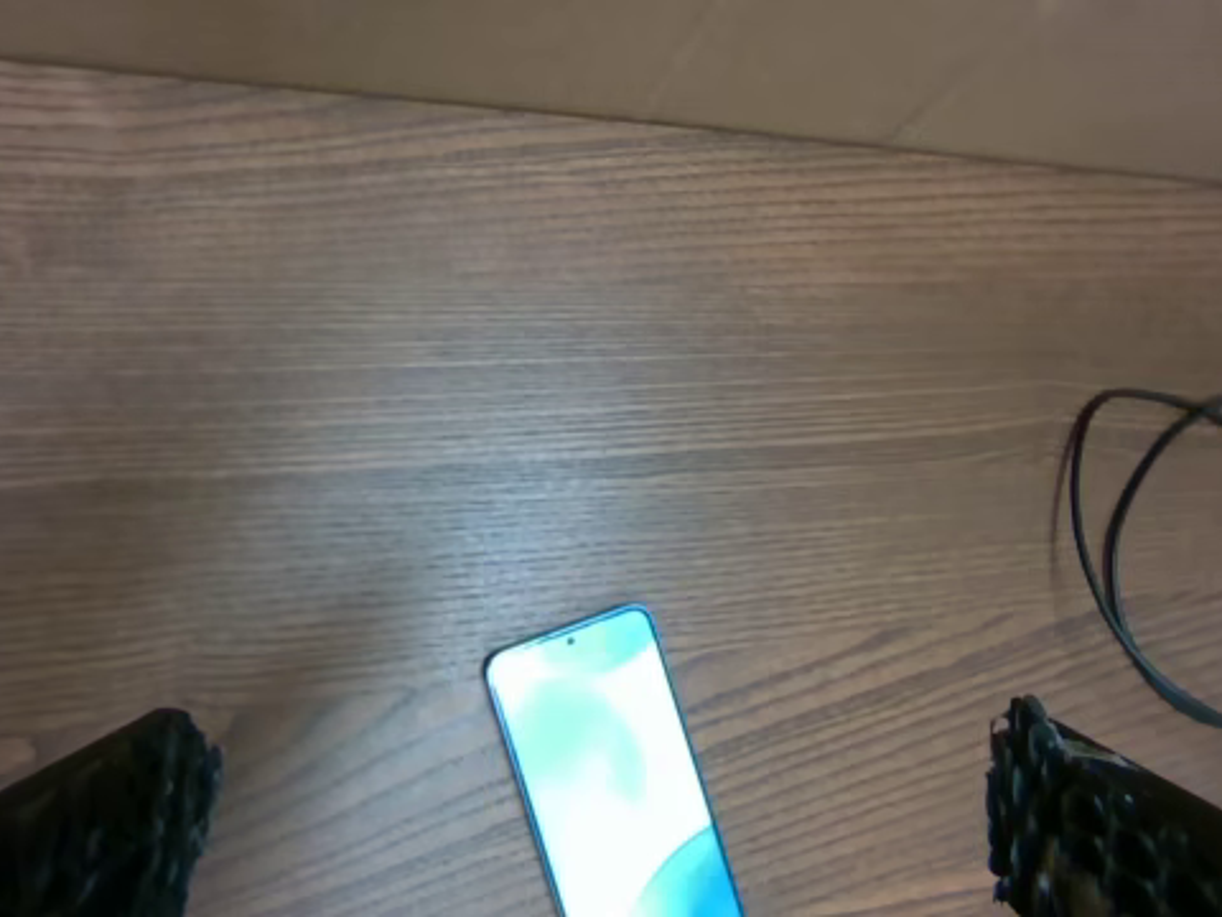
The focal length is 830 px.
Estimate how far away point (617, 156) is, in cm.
39.8
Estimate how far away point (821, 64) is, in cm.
37.2
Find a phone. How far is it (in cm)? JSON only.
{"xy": [581, 689], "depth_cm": 34.7}
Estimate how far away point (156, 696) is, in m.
0.30
